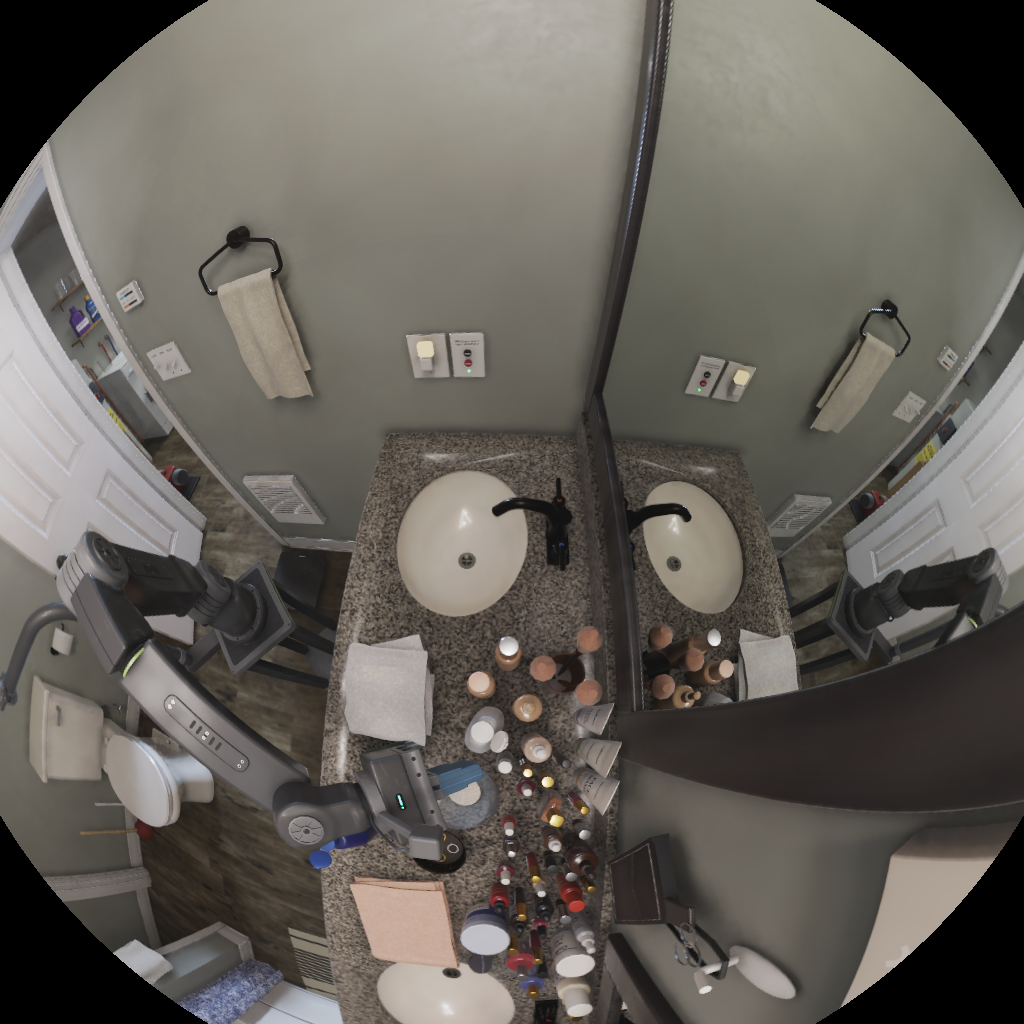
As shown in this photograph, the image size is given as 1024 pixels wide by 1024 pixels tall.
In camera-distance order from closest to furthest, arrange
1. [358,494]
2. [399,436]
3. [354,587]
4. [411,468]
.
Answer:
[354,587] < [411,468] < [399,436] < [358,494]

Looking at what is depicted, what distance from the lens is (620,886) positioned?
10.64 inches

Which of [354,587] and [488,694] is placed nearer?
[488,694]

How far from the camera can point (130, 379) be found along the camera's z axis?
5.135ft

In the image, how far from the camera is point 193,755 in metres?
0.184

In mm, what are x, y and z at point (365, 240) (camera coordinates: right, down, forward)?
(-275, -510, 499)

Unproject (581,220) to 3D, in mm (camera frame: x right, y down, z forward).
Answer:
(122, -512, 477)

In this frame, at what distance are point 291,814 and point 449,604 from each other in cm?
66.1

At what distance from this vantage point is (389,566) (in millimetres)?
755

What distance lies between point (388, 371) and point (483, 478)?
370mm

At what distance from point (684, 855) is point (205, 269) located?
128.2cm

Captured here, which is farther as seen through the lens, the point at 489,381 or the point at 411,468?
the point at 411,468

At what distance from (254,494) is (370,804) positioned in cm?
138.0

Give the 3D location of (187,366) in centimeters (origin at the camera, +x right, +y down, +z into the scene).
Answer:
(-93.6, -42.0, 67.1)

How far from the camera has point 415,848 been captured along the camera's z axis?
17.7 cm

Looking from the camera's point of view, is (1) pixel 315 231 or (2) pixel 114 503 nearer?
(1) pixel 315 231

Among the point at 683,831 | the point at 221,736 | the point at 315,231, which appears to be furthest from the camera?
the point at 315,231

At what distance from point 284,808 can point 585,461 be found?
833mm

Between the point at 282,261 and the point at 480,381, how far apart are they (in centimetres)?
53.1

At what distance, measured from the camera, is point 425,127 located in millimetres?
322

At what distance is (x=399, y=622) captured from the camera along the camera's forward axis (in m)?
0.691

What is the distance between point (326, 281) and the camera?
56.3 centimetres

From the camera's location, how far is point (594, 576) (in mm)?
706
